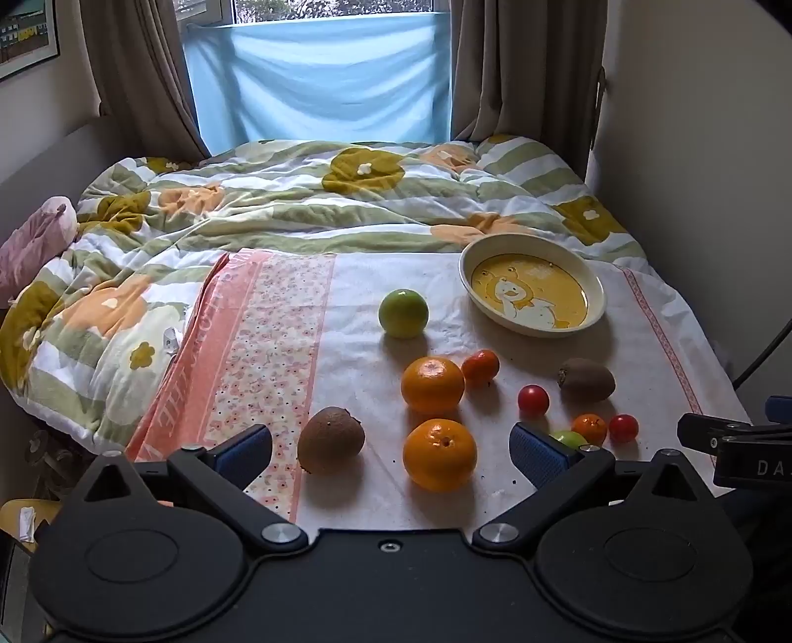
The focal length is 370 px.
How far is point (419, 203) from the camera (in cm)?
93.2
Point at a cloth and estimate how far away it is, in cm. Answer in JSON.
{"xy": [526, 63], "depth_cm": 97.5}
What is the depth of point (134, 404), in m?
0.60
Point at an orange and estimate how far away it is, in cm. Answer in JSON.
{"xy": [438, 454], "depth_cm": 27.6}
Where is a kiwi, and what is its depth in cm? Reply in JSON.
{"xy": [331, 438], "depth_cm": 29.6}
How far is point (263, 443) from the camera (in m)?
0.14
